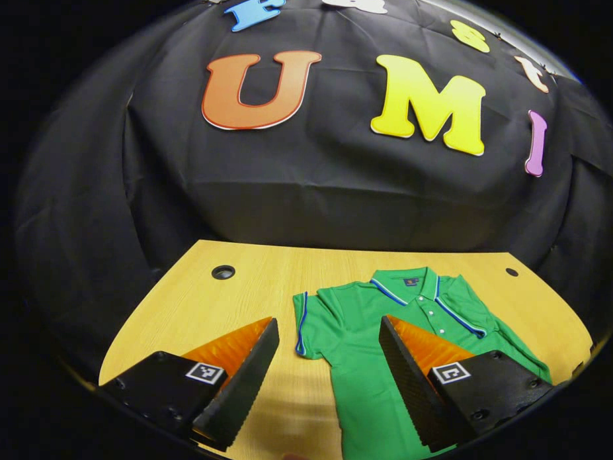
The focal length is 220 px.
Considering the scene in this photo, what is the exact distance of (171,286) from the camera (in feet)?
1.191

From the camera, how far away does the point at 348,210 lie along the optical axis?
51.3 centimetres

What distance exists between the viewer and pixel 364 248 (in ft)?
1.838

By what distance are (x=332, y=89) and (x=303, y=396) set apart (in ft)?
2.089

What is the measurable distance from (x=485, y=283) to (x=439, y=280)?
146 mm

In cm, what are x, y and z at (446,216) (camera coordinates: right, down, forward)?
(39.3, -4.7, 50.7)

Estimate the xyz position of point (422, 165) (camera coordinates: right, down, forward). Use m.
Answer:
(0.282, -0.187, 0.449)

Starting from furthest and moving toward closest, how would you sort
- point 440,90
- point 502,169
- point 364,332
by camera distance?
point 502,169, point 440,90, point 364,332

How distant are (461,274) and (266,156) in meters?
0.588

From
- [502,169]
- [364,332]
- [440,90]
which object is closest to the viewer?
[364,332]

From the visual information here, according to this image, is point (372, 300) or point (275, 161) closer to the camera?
point (372, 300)

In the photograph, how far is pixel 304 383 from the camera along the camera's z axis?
0.199 metres

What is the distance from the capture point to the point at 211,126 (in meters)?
0.425

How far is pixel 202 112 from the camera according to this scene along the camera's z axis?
0.407 m

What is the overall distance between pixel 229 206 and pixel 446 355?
535 mm

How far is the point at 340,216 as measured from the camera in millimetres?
521

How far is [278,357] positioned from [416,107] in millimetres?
638

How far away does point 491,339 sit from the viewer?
207mm

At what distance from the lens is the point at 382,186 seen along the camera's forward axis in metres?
0.481

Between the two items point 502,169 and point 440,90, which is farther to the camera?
point 502,169

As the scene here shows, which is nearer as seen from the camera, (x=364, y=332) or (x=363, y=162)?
(x=364, y=332)

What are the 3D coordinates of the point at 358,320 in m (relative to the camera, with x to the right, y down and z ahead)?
(0.080, 0.167, 0.308)

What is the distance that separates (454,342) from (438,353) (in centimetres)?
26.3
